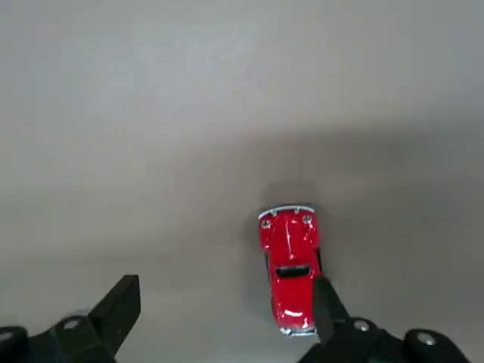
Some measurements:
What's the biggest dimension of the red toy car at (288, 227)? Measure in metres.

Around 0.106m.

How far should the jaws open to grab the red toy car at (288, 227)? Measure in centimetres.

Around 4.0cm.

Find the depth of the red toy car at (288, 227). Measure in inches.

Around 8.6in.

